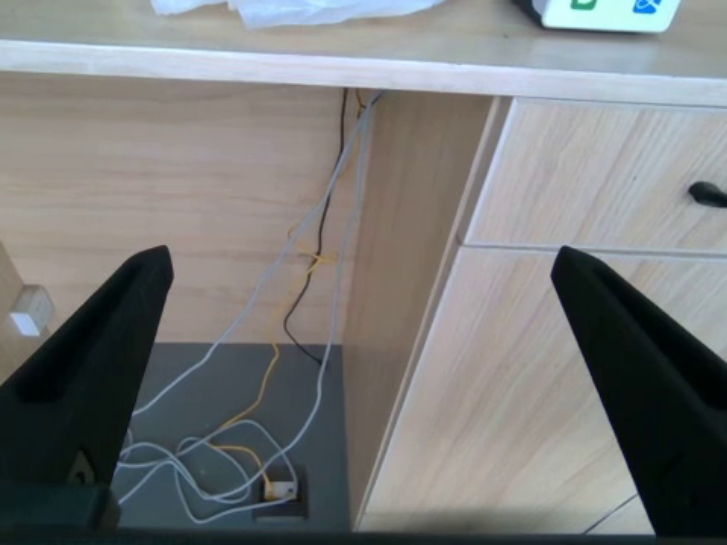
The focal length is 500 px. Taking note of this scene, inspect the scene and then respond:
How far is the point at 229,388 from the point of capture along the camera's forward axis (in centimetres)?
122.9

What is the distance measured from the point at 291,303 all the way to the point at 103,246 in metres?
0.443

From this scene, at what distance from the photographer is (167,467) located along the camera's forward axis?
3.603ft

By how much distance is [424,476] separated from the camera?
0.760 m

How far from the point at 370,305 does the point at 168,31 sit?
23.36 inches

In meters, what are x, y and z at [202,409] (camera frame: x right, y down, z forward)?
(-0.386, 0.333, 1.187)

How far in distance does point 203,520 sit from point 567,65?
1.073 metres

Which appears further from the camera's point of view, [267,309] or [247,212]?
[267,309]

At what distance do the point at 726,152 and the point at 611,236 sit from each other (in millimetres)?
93

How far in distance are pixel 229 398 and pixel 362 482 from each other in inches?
18.48

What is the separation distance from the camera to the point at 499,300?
0.473 m

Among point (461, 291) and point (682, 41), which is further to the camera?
point (461, 291)

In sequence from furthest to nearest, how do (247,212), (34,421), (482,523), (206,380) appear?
(206,380), (247,212), (482,523), (34,421)

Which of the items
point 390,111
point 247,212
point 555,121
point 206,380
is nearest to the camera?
point 555,121

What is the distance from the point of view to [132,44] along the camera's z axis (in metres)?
0.285

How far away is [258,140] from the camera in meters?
0.911

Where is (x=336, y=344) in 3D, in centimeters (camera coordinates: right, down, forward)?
(-6.8, 19.4, 133.3)

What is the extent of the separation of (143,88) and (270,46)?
646 millimetres

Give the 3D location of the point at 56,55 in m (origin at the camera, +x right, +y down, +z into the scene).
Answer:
(-0.176, -0.125, 0.281)

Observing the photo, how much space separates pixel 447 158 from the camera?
1.415 ft

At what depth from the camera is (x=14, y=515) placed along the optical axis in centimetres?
6.2

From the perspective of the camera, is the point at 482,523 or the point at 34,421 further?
the point at 482,523

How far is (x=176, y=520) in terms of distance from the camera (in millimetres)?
1037
